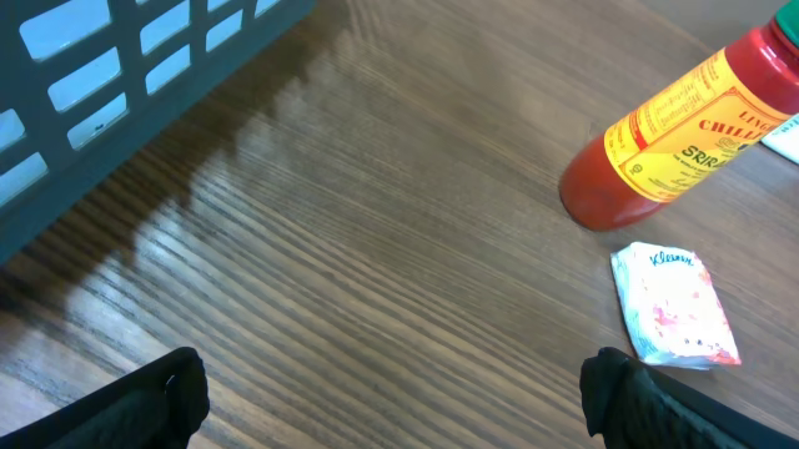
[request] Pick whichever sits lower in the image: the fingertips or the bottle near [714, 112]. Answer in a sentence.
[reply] In the image, the fingertips appear lower than the bottle near [714, 112].
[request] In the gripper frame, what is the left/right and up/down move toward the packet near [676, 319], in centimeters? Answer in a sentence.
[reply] The sideways and vertical offset from the gripper's axis to the packet near [676, 319] is 16.2 centimeters right and 8.1 centimeters down.
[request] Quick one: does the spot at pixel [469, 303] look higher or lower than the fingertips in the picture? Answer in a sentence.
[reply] In the picture, the spot at pixel [469, 303] appears higher than the fingertips.
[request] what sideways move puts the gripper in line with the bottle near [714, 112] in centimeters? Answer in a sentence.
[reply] With respect to the gripper tips, the lateral displacement of the bottle near [714, 112] is 15.5 centimeters right.
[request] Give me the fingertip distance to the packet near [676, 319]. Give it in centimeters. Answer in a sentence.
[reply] The gap between the jaw tips and the packet near [676, 319] is about 21.6 centimeters.
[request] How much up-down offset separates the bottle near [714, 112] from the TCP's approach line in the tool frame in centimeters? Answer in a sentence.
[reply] Seen from the wrist camera, the bottle near [714, 112] sits off the gripper axis vertically, at 3.5 centimeters up.
